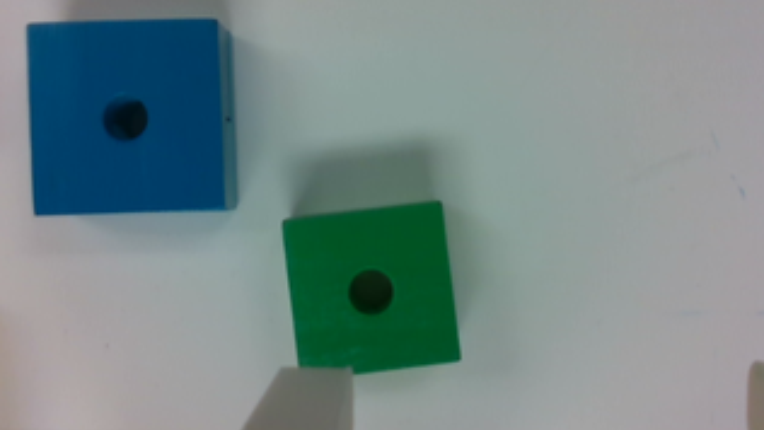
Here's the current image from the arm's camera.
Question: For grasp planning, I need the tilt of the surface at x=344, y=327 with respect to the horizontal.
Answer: ~1 deg

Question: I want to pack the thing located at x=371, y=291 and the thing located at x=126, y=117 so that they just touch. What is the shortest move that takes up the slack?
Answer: ~0.8 inches

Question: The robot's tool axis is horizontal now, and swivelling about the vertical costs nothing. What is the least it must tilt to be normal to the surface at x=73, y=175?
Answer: ~88 deg

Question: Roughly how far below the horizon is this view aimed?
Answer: ~88 deg

